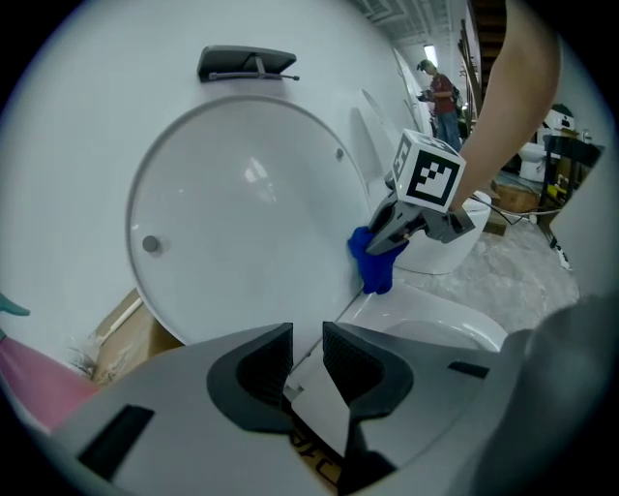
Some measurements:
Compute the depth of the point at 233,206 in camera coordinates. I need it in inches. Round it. Depth: 6 inches.
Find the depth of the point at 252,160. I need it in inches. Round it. Roughly 6 inches from the viewpoint.
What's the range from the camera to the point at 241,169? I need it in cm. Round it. Looks like 14 centimeters.
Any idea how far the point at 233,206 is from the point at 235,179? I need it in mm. About 30 millimeters, straight-line.
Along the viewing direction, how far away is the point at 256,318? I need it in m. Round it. The camera is 0.19 meters from the point at 256,318.
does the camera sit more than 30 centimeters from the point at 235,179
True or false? False.
